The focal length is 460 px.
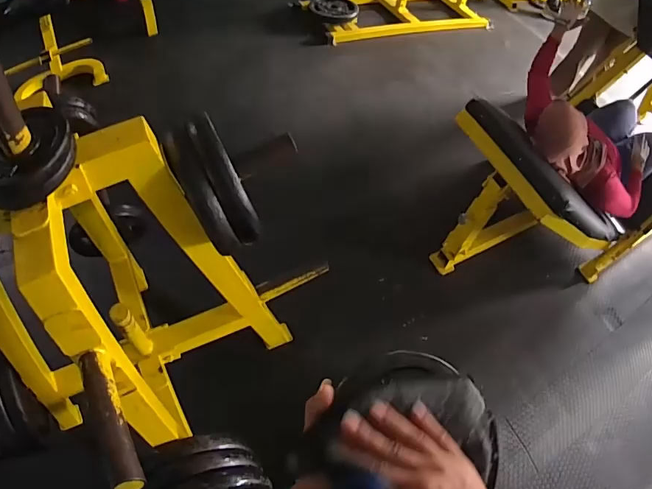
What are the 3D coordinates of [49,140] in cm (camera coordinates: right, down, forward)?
(-36.3, -13.2, 50.1)

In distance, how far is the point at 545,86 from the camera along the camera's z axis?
4.853ft

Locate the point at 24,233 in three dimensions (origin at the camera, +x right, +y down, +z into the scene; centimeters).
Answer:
(-38.5, -1.2, 48.3)

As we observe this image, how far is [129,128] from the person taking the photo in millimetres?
594

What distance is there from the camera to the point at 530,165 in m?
1.130

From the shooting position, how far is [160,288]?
161.1cm

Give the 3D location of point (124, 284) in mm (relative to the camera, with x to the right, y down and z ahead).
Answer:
(-561, 112, 1174)

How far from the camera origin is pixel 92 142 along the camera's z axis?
571mm

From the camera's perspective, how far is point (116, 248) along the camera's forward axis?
1.116 m

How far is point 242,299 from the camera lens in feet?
3.626

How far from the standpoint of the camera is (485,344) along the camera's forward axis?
4.989 feet

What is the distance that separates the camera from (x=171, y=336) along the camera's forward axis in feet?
3.670
